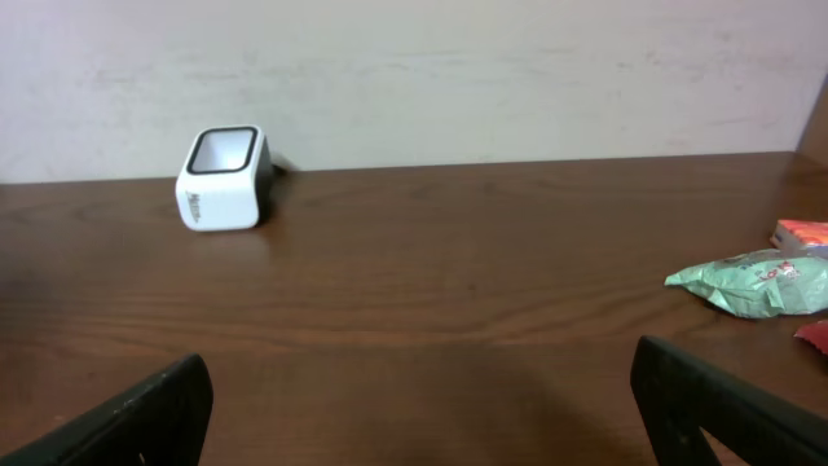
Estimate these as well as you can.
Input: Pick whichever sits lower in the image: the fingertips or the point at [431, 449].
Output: The point at [431, 449].
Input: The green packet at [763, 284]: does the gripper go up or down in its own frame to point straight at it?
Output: Down.
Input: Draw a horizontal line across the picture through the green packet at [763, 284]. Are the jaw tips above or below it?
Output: Below.
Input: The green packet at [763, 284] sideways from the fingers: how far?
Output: 25.9 cm to the right.
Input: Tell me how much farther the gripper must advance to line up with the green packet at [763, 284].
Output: 19.3 cm.
